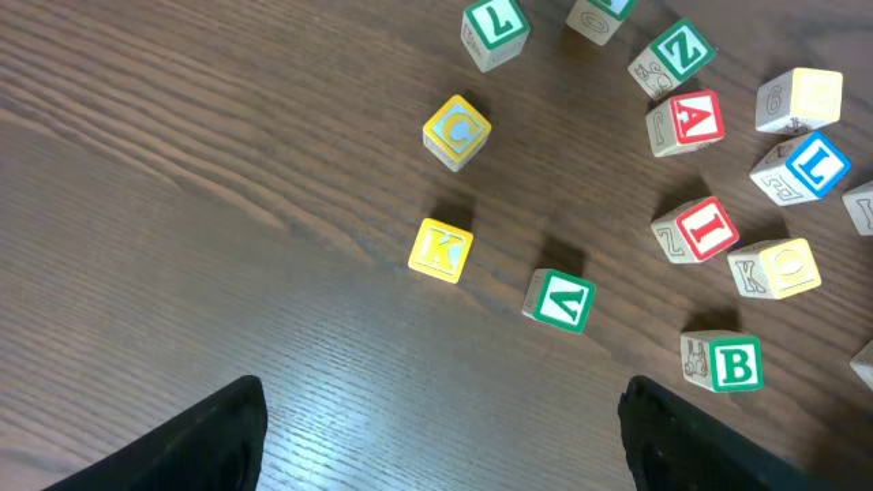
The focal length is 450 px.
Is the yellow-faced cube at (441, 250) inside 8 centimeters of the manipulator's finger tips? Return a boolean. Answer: false
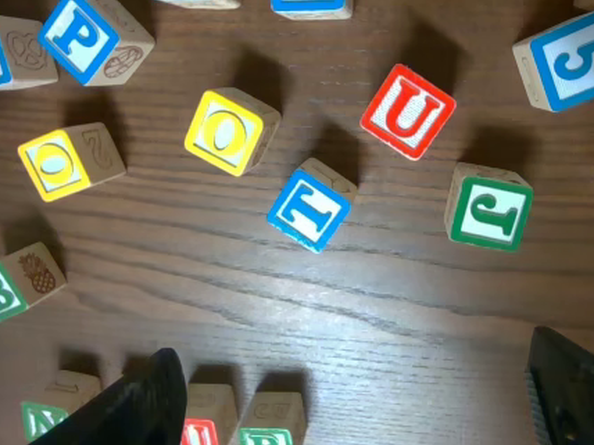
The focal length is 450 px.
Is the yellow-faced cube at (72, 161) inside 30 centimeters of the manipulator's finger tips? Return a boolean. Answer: true
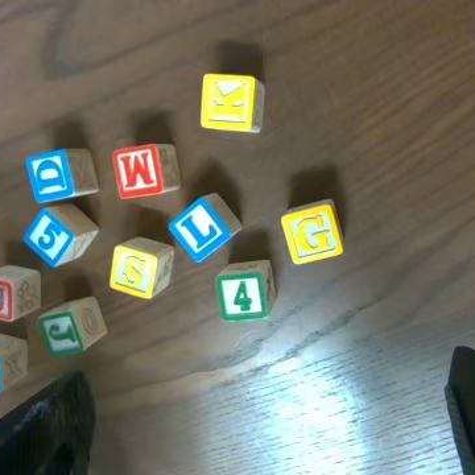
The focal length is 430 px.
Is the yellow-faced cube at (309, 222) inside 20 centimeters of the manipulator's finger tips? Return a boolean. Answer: true
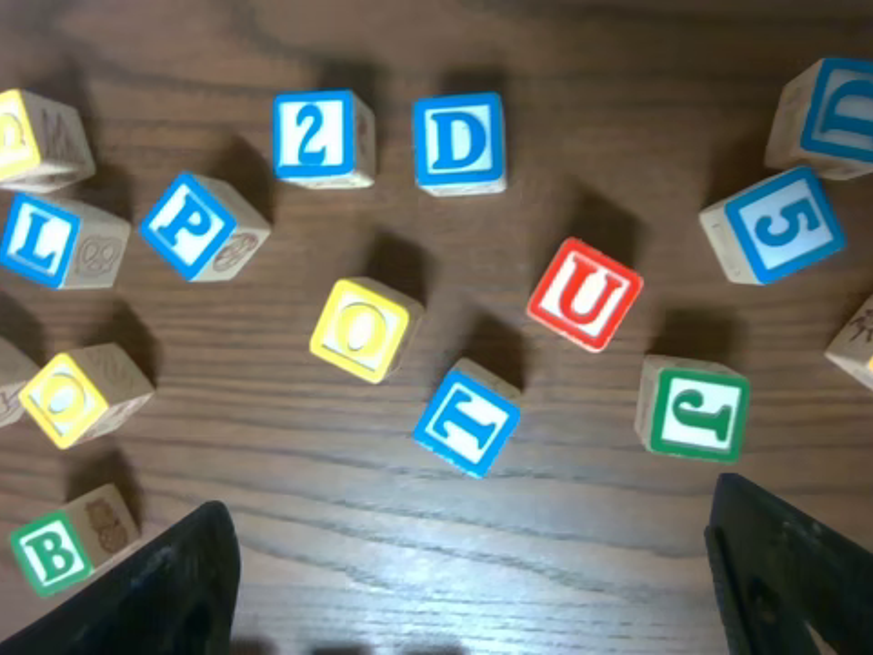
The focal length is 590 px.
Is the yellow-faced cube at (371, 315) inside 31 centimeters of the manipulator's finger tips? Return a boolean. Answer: true
